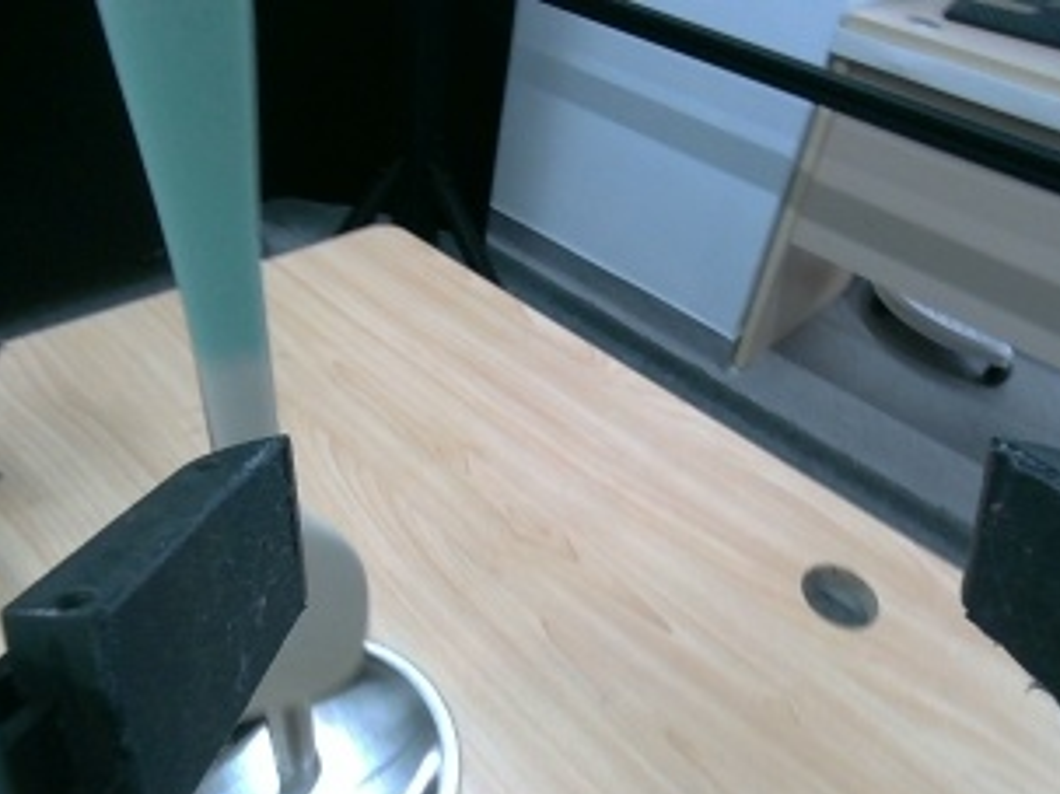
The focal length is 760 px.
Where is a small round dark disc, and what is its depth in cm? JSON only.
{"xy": [841, 596], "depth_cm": 47.8}
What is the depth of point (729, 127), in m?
1.43
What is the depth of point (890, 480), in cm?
145.5
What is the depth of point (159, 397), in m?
0.53
